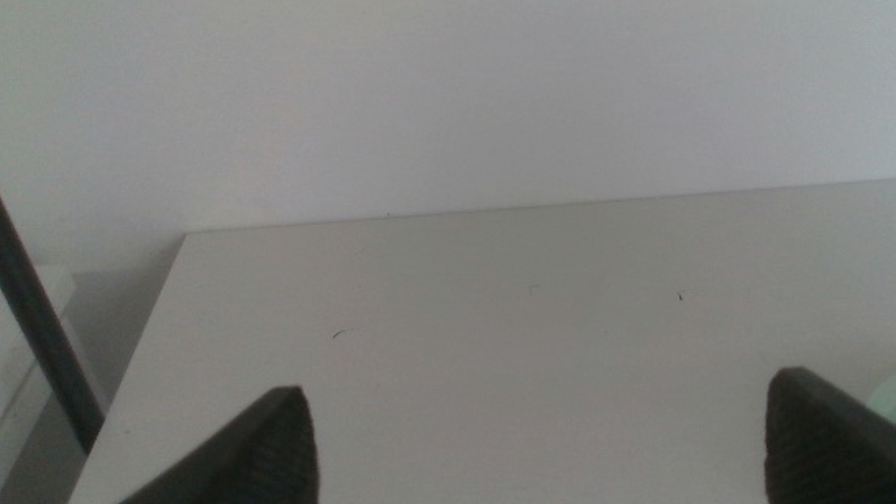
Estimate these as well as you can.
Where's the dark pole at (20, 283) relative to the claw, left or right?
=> left
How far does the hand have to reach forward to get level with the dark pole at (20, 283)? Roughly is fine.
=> approx. 0.28 m
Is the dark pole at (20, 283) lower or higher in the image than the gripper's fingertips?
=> higher
